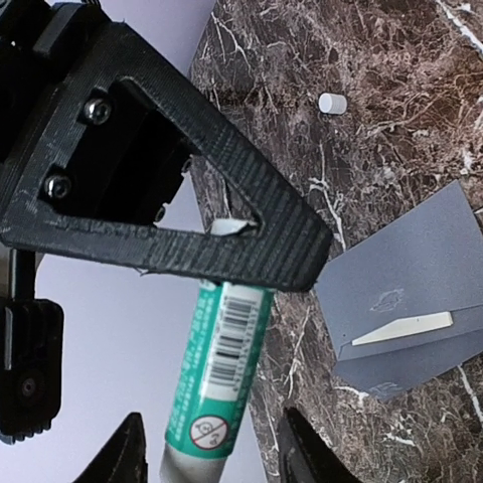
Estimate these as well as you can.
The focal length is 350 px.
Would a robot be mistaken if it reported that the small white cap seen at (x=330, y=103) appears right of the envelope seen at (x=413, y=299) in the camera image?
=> yes
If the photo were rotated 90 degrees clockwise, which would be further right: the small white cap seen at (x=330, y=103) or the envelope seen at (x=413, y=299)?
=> the small white cap
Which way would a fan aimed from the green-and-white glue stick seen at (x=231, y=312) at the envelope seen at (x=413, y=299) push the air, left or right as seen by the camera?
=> right
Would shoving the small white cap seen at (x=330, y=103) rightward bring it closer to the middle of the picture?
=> no
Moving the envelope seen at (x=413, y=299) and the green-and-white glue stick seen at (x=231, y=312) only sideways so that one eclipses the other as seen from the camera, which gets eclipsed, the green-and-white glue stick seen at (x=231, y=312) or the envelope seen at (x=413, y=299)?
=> the envelope
